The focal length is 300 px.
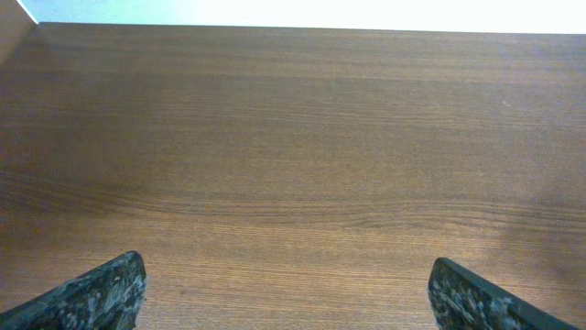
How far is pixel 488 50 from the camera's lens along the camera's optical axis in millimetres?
565

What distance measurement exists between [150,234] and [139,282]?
12.64 inches

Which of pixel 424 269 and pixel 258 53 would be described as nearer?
pixel 424 269

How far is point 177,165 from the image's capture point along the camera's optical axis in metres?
0.432

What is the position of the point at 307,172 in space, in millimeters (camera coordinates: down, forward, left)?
(10, 425, -19)

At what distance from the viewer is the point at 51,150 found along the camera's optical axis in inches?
17.57

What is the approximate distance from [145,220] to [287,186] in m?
0.193

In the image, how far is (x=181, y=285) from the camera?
1.133 ft

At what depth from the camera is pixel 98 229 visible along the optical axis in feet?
1.250

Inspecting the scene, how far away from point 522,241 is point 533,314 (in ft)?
1.299

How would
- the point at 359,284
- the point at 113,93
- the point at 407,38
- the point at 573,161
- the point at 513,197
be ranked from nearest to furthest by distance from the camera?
the point at 359,284
the point at 513,197
the point at 573,161
the point at 113,93
the point at 407,38

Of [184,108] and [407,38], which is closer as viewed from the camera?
[184,108]

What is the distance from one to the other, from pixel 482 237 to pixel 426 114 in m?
0.207

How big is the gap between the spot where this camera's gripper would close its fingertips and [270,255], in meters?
0.280

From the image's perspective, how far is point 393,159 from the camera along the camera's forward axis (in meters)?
0.436

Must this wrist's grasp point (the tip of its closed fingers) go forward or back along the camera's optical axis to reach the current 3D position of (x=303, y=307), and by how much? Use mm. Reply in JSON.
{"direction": "forward", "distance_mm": 238}

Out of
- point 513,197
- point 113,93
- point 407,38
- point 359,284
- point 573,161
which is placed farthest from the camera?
point 407,38

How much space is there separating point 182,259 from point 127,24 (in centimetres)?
52.6

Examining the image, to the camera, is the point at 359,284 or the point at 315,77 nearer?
the point at 359,284

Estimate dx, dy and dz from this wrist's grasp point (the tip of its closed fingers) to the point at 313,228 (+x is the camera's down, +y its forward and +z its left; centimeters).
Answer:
(4.7, 28.7, -2.7)

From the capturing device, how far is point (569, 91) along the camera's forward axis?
50.9 cm

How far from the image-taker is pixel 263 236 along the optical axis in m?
0.376

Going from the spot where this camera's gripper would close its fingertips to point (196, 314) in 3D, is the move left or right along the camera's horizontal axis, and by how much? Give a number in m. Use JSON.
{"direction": "left", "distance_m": 0.107}

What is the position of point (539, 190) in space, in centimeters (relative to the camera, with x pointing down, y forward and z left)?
(3.4, 40.9, -34.2)

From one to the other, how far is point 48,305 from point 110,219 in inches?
15.04

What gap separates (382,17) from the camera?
22.90 inches

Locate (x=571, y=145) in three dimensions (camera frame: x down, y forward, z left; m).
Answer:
(-0.032, 0.449, -0.424)
